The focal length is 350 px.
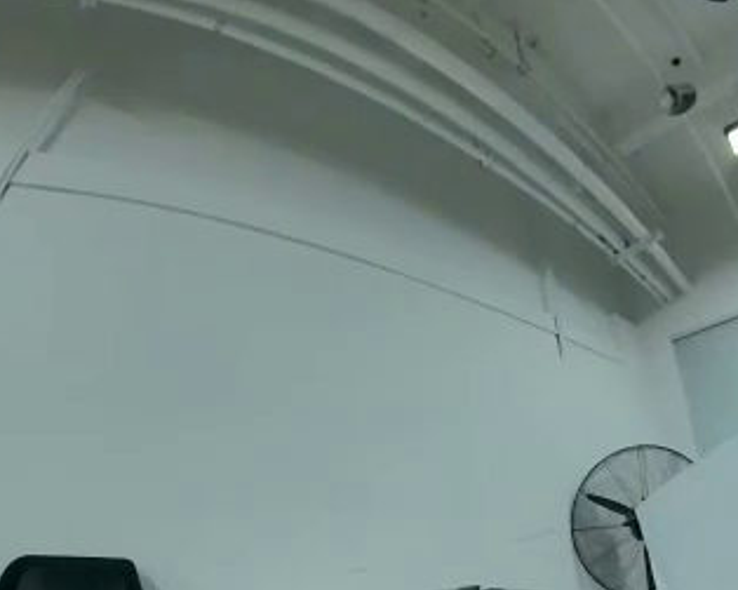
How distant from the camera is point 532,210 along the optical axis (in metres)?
2.69

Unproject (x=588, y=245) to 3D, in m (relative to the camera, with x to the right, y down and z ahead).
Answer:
(2.005, -0.579, 3.024)

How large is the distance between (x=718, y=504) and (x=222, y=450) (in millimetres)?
1079

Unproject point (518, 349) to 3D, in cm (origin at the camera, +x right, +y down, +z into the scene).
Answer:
(76.6, 25.8, 173.2)

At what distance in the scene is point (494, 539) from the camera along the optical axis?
108.1 centimetres

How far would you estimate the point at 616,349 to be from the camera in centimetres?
236.2

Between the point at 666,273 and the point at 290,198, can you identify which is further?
the point at 666,273

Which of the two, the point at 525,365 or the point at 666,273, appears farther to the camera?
the point at 666,273

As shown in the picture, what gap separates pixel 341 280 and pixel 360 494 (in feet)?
2.60

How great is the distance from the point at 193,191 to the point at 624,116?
309.4 cm

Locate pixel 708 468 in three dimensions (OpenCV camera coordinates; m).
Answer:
(0.274, 0.127, 0.178)

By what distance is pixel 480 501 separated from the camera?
1157 mm

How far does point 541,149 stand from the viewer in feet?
5.54

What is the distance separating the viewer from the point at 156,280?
3.692ft

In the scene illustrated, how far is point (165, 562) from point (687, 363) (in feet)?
11.68

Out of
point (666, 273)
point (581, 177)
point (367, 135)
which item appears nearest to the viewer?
point (581, 177)

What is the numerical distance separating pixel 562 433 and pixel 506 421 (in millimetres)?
445

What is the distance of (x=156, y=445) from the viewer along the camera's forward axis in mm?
878

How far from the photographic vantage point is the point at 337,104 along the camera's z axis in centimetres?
209.6

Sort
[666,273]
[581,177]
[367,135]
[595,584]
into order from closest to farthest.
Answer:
[595,584] < [581,177] < [367,135] < [666,273]

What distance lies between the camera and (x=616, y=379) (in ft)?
7.02

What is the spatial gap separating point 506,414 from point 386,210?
1134 mm

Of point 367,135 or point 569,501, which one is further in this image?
point 367,135
